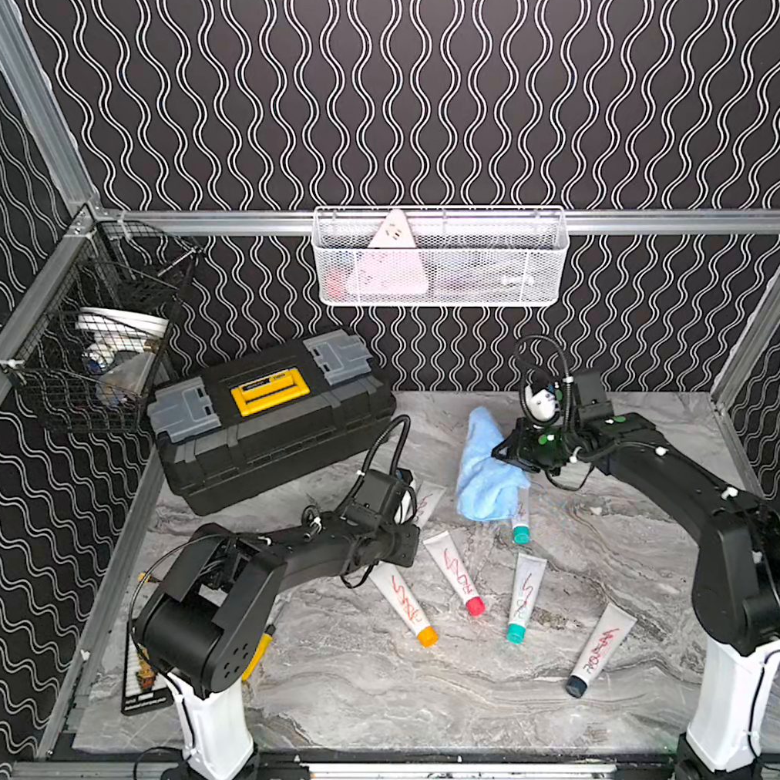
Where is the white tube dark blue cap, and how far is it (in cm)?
(617, 623), 91.2 cm
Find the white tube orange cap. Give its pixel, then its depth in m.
(388, 577), 0.947 m
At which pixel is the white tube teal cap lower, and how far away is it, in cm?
(528, 574), 95.3 cm
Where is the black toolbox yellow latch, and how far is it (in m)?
(272, 420), 0.963 m
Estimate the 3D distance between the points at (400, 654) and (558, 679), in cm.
24.0
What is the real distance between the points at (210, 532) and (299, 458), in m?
0.477
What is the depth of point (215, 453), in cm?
93.1
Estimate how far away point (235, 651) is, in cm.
50.0
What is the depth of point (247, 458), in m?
0.975
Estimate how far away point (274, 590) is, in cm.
52.1
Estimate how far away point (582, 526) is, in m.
1.028
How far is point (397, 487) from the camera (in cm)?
79.5
